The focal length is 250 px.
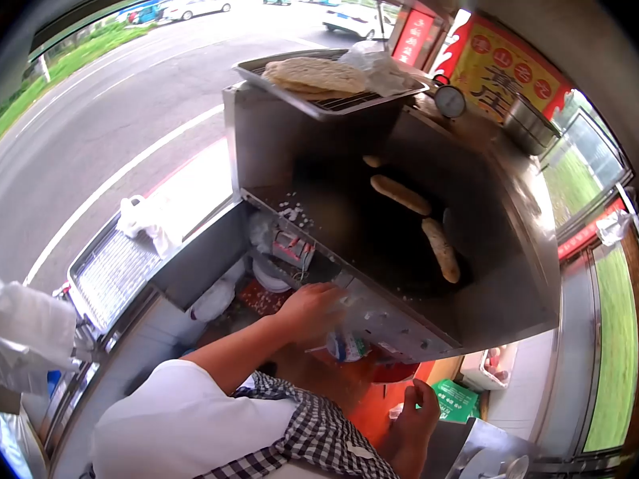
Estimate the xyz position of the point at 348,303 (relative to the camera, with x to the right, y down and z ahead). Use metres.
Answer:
(0.107, 0.232, 0.871)

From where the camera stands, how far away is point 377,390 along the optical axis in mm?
1349

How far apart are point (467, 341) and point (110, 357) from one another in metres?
1.20

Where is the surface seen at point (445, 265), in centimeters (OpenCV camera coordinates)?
(36.5, 7.1, 64.4)

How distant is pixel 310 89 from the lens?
430mm

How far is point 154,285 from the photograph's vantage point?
2.053 feet

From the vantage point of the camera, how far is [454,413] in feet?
3.92

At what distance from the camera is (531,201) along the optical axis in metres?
0.50

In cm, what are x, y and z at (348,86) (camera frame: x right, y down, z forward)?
(5.8, -31.1, 42.9)

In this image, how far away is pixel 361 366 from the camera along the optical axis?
3.967ft

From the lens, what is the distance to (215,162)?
1.12 m

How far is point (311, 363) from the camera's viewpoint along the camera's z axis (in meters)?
1.21

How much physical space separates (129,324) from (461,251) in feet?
3.71

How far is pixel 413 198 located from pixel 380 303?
14.18 inches

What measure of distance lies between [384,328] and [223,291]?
692mm

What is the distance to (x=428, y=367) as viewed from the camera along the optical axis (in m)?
1.54

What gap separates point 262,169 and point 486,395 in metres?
2.08
